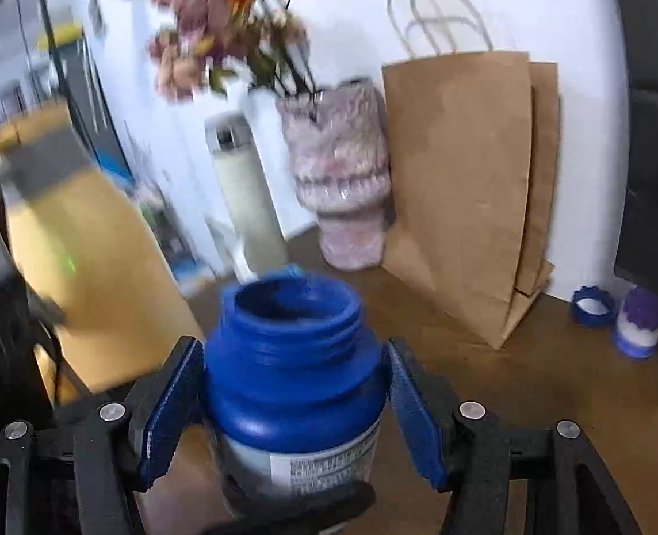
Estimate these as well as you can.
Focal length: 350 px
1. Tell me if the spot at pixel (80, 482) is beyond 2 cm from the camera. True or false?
True.
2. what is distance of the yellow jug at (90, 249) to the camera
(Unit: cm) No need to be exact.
It's 21 cm away.
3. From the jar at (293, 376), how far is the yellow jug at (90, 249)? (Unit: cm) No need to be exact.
It's about 20 cm.
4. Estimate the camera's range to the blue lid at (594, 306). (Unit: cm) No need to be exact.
Depth: 30 cm.
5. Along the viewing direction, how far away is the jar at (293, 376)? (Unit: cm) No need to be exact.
It's 9 cm away.
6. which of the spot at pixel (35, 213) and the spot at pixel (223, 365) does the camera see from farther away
The spot at pixel (35, 213) is further.
